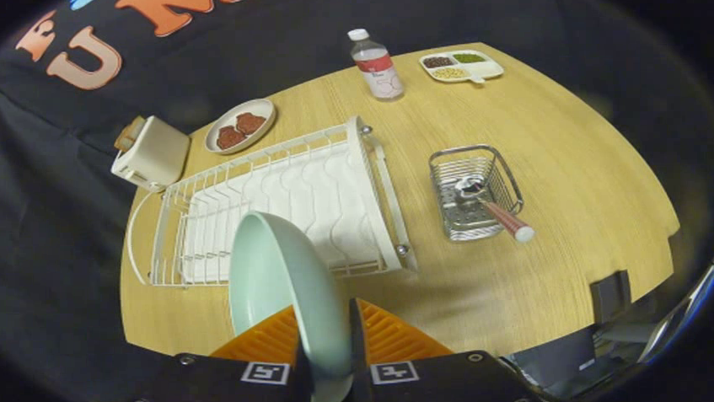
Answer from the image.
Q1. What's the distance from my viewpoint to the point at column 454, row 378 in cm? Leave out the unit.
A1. 6.5

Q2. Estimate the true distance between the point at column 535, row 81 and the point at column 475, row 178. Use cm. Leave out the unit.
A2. 31.6

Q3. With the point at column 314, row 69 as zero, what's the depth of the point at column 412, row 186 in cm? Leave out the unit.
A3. -23.5

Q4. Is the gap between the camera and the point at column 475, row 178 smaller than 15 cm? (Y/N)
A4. N

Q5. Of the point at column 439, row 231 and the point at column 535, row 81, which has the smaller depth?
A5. point at column 439, row 231

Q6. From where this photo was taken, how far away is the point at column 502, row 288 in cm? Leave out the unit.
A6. 28.0

